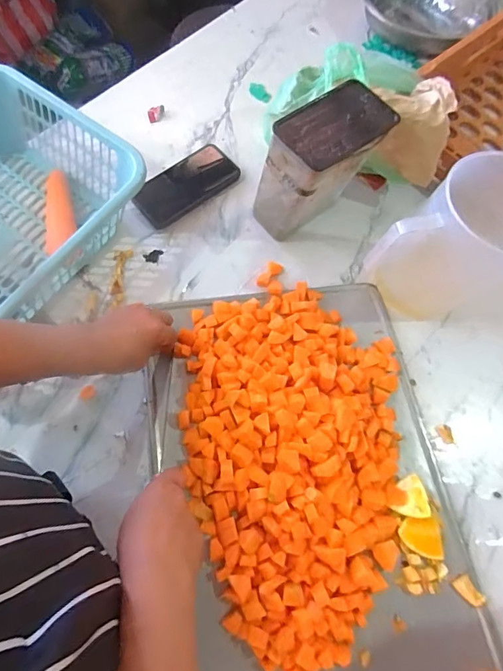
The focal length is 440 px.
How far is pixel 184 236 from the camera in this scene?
625 millimetres

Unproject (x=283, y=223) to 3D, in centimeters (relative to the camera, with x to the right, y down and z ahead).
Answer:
(4.0, -16.1, 61.2)

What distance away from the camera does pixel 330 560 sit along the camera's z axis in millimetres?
508

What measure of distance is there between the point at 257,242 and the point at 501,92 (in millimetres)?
527

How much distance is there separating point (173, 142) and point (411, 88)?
0.352m

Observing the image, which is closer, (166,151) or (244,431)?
(244,431)

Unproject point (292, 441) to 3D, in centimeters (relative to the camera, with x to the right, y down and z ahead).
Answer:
(3.8, 11.3, 52.5)

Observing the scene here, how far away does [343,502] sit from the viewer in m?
0.531

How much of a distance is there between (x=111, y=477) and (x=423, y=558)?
0.350 metres

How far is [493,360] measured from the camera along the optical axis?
630 millimetres

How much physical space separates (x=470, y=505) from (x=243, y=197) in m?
0.477

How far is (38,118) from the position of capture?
559mm

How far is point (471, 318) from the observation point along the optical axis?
63.5 centimetres

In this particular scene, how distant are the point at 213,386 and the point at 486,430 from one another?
335 mm

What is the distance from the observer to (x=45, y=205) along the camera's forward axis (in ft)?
2.022

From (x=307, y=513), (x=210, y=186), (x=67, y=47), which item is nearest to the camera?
(x=307, y=513)

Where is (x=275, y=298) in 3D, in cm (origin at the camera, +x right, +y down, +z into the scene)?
(2.7, -5.6, 61.5)

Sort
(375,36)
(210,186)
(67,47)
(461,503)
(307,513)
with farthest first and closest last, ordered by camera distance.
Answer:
(67,47) → (375,36) → (210,186) → (461,503) → (307,513)

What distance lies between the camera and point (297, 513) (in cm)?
50.9

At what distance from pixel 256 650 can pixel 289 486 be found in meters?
0.153

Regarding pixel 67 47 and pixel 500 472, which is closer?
pixel 500 472

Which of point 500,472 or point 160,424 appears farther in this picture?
point 500,472

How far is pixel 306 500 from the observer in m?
0.513
